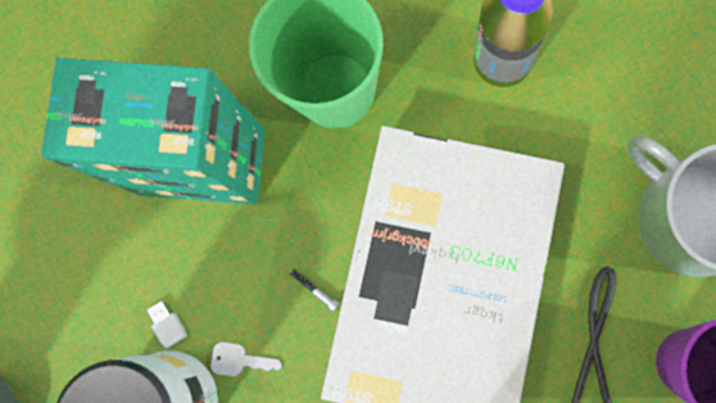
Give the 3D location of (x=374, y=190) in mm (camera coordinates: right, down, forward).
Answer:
(12, -8, 585)

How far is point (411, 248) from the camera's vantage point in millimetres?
576

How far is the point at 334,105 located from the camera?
51.6cm

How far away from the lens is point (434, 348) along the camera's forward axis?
1.855 ft

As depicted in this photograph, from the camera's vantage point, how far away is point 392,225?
580 mm

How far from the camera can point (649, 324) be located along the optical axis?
58.5 cm

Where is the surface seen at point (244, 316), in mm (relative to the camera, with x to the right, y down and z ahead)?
(-85, 86, 614)

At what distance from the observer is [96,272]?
62.9cm

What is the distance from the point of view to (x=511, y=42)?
20.36 inches

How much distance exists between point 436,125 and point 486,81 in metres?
0.052

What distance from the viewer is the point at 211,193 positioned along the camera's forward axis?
57.6cm

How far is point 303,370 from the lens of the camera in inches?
23.80

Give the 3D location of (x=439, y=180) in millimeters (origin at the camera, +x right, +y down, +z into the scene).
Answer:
(60, -16, 581)
